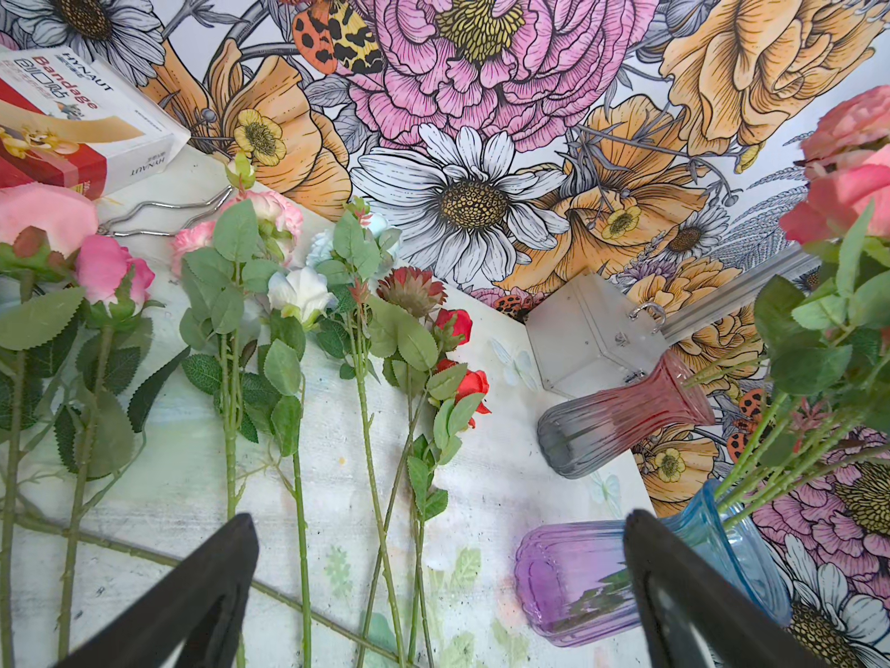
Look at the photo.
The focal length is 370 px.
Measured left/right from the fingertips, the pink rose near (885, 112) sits 0.34 m to the right.
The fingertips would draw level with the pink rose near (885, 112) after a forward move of 0.26 m.
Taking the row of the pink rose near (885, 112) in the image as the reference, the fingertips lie below it.
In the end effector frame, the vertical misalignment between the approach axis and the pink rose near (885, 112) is 0.09 m up.
